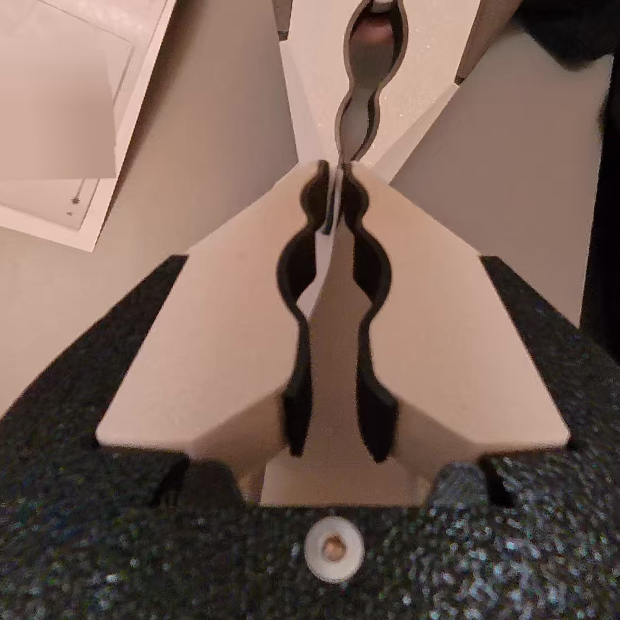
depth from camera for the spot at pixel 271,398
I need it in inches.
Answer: Roughly 2.9 in from the viewpoint.
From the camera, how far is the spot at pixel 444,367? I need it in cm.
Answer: Depth: 7.6 cm.
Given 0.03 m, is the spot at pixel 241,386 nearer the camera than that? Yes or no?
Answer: No.
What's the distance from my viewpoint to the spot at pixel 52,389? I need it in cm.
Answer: Roughly 7.7 cm from the viewpoint.
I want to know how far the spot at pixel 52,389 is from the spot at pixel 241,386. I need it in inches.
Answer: Approximately 1.1 in.
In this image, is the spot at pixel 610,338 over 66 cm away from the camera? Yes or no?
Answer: No.
